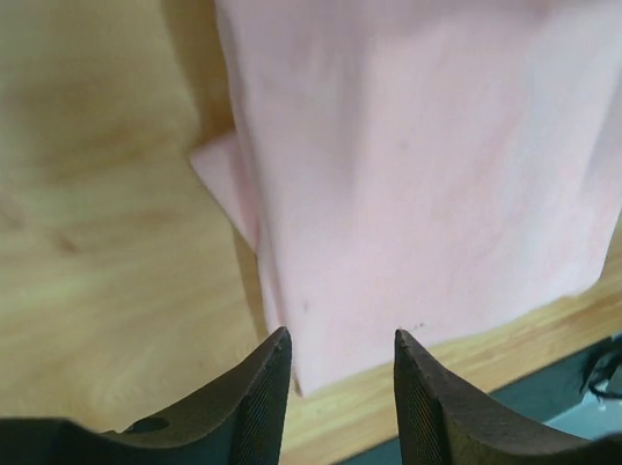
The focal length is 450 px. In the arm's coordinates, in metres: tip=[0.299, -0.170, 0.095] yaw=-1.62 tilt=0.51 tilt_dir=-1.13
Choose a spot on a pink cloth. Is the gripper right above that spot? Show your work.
Pink cloth: at (423, 174)
Spot straight below the gripper: (279, 253)
Offset right in the picture ≈ 0.067 m
Offset up in the picture ≈ 0.026 m
Picture right, in the arm's axes = (cos(yaw), sin(yaw)) = (cos(-1.62), sin(-1.62)) = (-0.049, -0.999)
Picture up, in the arm's axes = (-sin(yaw), cos(yaw)) = (0.999, -0.049)
Move = offset right × picture right + offset up × picture up = 0.067 × (-0.049, -0.999) + 0.026 × (0.999, -0.049) = (0.023, -0.068) m
Goal = tip + move = (0.299, -0.170) + (0.023, -0.068) = (0.322, -0.238) m
Length of the move = √(0.023² + (-0.068)²) = 0.072 m
Lined up (within 0.02 m)? 0.072 ≥ 0.02, so no
